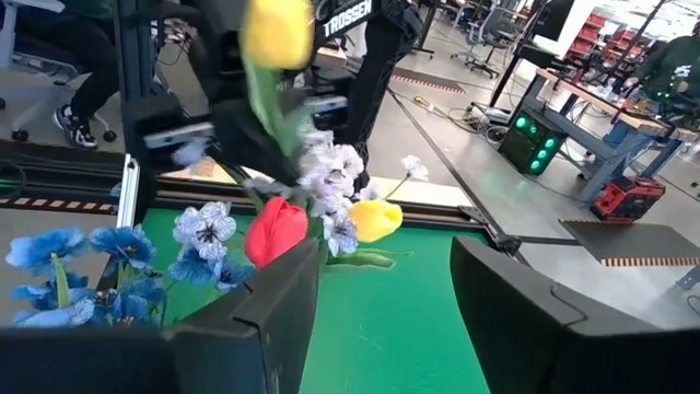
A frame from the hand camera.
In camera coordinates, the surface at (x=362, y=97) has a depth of 35 centimeters.
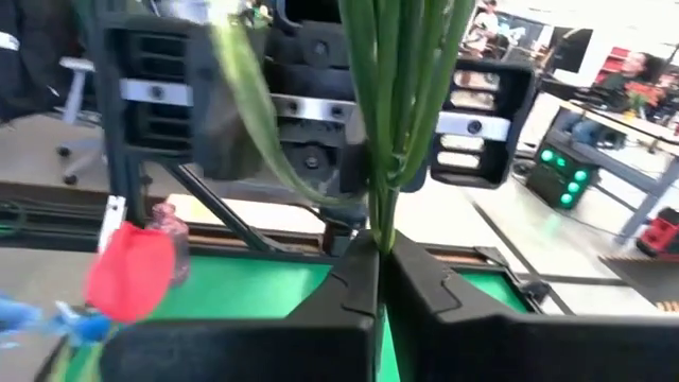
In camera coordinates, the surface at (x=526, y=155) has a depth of 371 centimeters.
